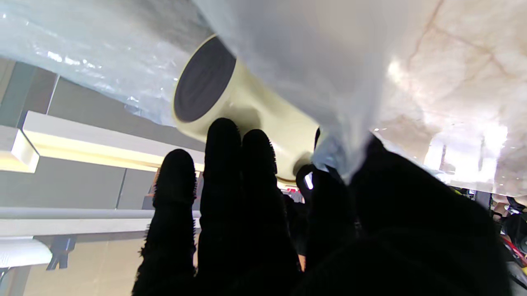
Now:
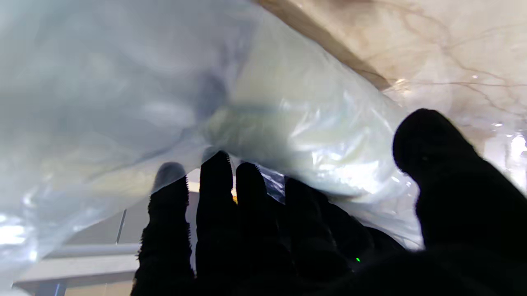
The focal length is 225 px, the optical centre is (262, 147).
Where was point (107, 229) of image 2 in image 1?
[108, 197]
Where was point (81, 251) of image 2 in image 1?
[87, 213]
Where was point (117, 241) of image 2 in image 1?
[117, 207]
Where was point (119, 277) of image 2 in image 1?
[118, 236]
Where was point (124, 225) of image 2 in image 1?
[122, 194]
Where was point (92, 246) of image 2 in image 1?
[96, 210]
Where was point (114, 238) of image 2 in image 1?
[114, 205]
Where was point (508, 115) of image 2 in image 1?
[406, 125]
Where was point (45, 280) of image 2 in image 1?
[59, 235]
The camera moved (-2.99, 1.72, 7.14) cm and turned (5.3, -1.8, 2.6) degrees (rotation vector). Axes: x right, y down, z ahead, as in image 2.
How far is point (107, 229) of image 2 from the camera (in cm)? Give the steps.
Same point in image 1: (108, 197)
Lens distortion: small
Without the rotation = (108, 197) rotated by (-5.3, 1.8, -2.6) degrees = (117, 225)
Shift in x = 117 - 107 = 10 px
Pixels from centre = 117 - 262 = -145 px
Depth = (focal length × move right - pixels from centre × move ahead) / shift = (225 × (-2.99) - (-145) × 7.14) / 10 = (-672.75 - (-1035.3)) / 10 = 362.55 / 10 = 36.3 cm
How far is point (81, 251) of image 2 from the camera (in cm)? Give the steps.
Same point in image 1: (87, 213)
Lens distortion: small
Without the rotation = (87, 213) rotated by (-5.3, 1.8, -2.6) degrees = (96, 242)
Shift in x = 96 - 81 = 15 px
Pixels from centre = 96 - 262 = -166 px
Depth = (focal length × move right - pixels from centre × move ahead) / shift = (225 × (-2.99) - (-166) × 7.14) / 15 = (-672.75 - (-1185.24)) / 15 = 512.49 / 15 = 34.2 cm
